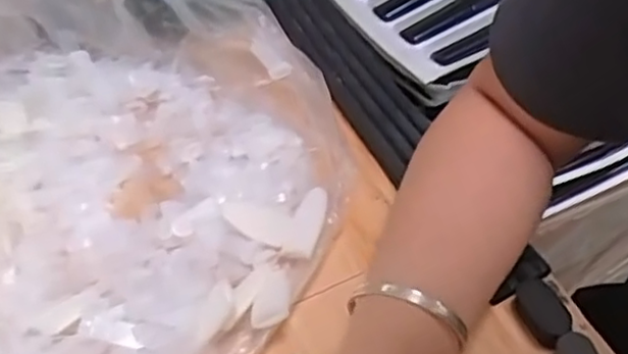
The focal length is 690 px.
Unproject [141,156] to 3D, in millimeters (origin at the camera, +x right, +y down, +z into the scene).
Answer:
(-126, -15, 512)

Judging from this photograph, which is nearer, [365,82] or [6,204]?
[6,204]

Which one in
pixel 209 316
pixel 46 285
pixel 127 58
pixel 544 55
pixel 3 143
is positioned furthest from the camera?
pixel 127 58

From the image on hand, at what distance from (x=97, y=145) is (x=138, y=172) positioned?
0.043m

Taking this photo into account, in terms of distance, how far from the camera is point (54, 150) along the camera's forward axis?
50.6 centimetres

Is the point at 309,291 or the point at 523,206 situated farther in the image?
the point at 309,291

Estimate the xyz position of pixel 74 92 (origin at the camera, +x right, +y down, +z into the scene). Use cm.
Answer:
(-18.2, -6.4, 54.1)

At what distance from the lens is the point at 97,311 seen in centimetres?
39.5

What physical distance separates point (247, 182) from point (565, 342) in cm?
22.0

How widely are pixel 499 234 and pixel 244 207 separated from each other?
6.51 inches

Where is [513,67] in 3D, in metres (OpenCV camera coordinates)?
(0.105, -0.057, 0.363)

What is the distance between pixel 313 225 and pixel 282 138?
0.268 ft

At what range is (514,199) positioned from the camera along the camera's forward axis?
361 mm

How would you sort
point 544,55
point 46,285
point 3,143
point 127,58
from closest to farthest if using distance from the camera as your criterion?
point 544,55 → point 46,285 → point 3,143 → point 127,58

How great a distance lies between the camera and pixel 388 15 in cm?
62.2

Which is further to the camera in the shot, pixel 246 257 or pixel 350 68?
pixel 350 68

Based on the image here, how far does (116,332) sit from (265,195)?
123 millimetres

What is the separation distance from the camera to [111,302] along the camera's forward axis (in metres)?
0.407

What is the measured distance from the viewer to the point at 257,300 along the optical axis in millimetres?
390

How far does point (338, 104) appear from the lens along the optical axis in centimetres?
49.6

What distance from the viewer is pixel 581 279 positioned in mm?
900

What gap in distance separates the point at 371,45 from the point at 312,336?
0.918 feet

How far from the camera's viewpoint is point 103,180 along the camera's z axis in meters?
0.494
